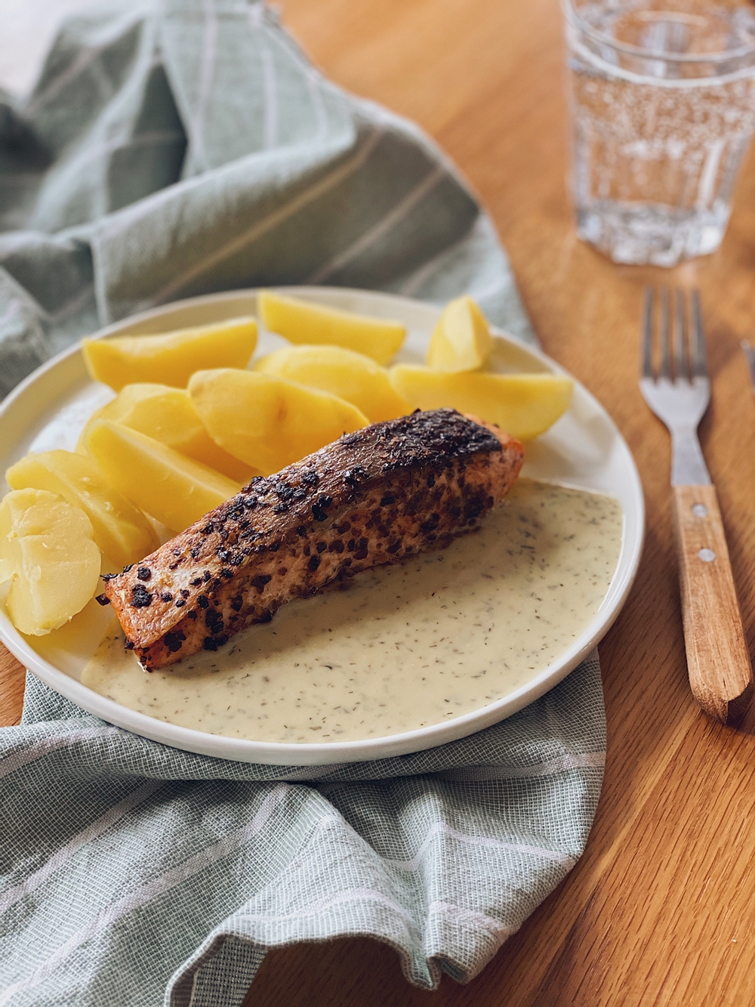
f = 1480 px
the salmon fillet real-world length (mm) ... 137
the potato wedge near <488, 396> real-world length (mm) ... 64
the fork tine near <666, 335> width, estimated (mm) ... 3
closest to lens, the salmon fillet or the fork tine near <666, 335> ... salmon fillet
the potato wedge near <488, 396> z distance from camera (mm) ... 532
